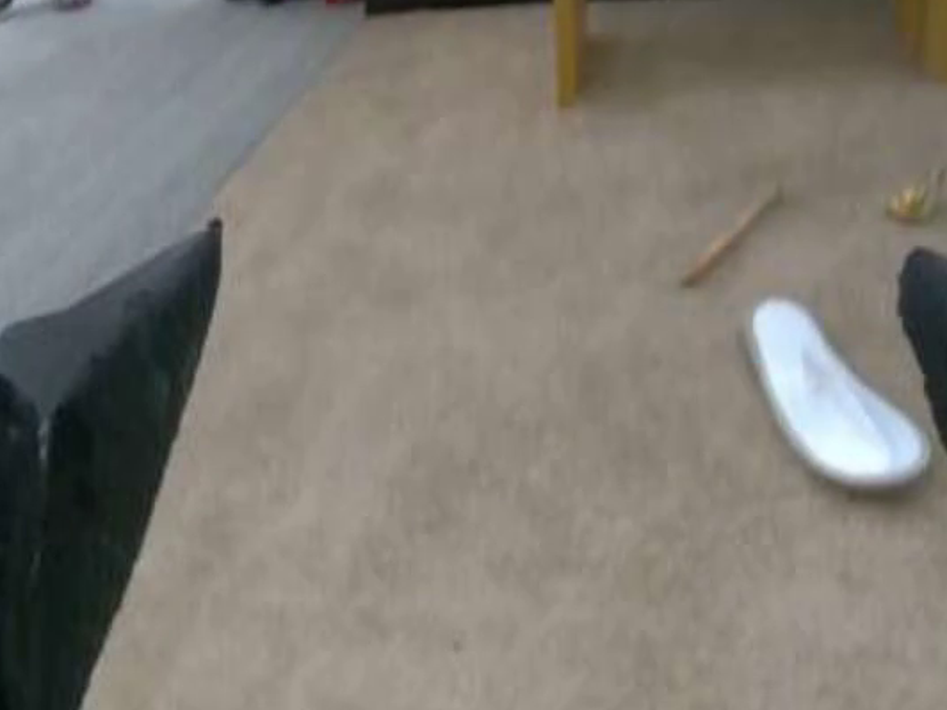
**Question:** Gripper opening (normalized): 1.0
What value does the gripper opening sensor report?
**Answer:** 1.0 (normalized)

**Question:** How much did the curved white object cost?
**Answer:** The photo can't tell us that.

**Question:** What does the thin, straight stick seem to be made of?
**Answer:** It seems to be made of wood.

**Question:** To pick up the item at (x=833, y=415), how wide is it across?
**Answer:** about 0.092 meters

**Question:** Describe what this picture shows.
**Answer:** A blurry view of a tan surface with a curved white object, a thin brown stick, a small gold-coloured item and yellow posts at the top, framed by dark gripper fingers at the sides.

